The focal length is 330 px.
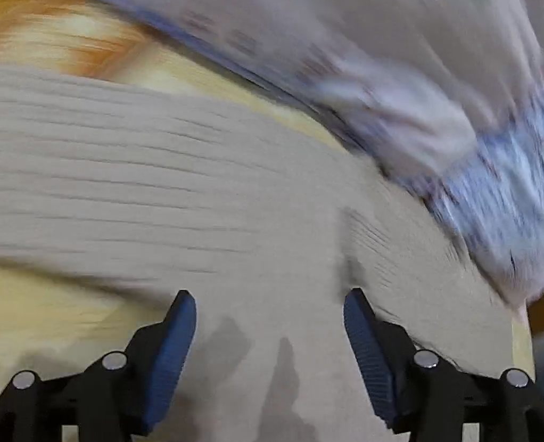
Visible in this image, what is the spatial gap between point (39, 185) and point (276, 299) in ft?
0.446

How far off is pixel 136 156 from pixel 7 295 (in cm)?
10.1

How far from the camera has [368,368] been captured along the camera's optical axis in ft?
0.295

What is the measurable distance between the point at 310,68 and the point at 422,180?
0.618 ft

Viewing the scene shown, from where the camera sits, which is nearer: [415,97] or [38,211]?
[38,211]

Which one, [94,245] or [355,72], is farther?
[355,72]

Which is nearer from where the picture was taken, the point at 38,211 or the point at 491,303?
the point at 38,211

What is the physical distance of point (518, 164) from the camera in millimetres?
324

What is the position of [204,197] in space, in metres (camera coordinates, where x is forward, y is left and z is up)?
(0.181, 0.038, 0.013)

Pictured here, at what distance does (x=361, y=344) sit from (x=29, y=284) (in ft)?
0.422

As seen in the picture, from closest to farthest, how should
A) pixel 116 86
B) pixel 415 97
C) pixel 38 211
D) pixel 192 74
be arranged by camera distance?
pixel 38 211 < pixel 116 86 < pixel 192 74 < pixel 415 97

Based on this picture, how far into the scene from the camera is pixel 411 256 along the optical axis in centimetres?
29.5

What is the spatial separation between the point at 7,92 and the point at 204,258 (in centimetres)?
14.9

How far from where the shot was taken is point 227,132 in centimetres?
21.0

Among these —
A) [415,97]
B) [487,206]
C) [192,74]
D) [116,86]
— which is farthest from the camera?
[487,206]

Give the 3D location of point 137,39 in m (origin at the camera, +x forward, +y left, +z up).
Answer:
(0.206, 0.103, 0.139)

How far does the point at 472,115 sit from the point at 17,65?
16.26 inches

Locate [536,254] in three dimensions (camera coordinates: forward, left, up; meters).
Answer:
(0.379, -0.407, -0.053)

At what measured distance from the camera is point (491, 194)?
342 mm

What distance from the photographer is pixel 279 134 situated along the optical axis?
0.772 feet

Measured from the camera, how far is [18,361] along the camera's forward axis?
88 millimetres

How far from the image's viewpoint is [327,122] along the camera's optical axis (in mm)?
295

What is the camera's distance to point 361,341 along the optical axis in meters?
0.099
